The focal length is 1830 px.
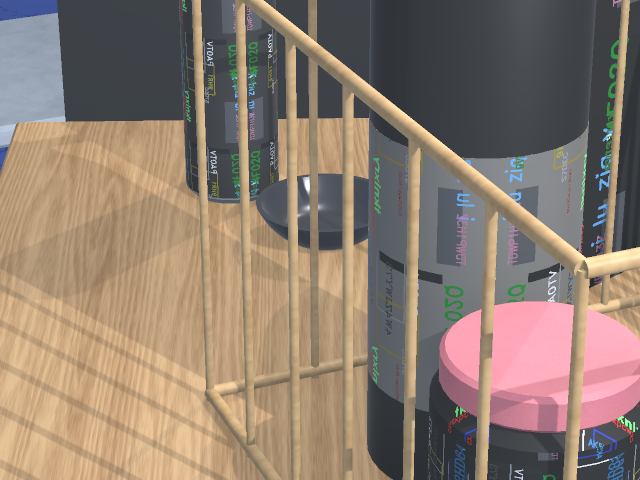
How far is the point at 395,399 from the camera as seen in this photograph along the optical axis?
760mm

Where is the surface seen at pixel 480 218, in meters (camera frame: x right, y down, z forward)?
(0.062, -0.008, 0.707)

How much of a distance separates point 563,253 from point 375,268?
0.854ft

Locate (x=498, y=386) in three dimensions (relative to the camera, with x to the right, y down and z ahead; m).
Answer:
(0.064, 0.052, 0.654)

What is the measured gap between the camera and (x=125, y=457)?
79.5cm

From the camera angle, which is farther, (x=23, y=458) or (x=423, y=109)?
(x=23, y=458)

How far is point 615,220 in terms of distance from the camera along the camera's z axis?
0.93 metres

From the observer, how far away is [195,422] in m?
0.82

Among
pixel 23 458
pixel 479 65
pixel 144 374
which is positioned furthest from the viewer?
pixel 144 374

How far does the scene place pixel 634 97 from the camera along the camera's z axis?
0.91 meters

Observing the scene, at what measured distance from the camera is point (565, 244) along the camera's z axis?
49.5 cm

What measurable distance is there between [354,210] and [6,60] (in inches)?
65.65

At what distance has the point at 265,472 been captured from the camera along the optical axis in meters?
0.77

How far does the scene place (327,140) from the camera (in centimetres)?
111.4

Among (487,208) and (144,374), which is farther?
(144,374)

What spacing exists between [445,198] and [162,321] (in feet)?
0.80

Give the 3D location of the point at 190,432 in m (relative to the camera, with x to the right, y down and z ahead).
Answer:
(-0.058, 0.086, 0.813)

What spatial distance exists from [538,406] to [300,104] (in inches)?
33.86

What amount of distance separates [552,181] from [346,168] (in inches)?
4.48

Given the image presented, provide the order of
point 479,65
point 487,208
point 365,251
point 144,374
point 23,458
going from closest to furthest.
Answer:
1. point 487,208
2. point 479,65
3. point 23,458
4. point 144,374
5. point 365,251

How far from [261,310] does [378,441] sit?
155 millimetres

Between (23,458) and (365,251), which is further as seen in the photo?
(365,251)

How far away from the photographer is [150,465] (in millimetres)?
789
